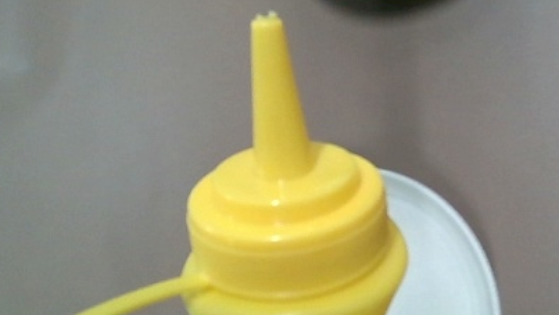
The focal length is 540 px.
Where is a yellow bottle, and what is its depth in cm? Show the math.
Position in the image: (300, 254)
Edges: (188, 225), (390, 298)
Size in the image = √((390 - 188)² + (298 - 225)²) = 215 px
Real size ≈ 4.0 cm
Depth = focal length · real size / size in the image = 540 · 4.0 / 215 = 10.0 cm
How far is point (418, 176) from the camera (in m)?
0.367
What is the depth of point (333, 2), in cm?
40.6
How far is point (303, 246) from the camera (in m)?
0.091
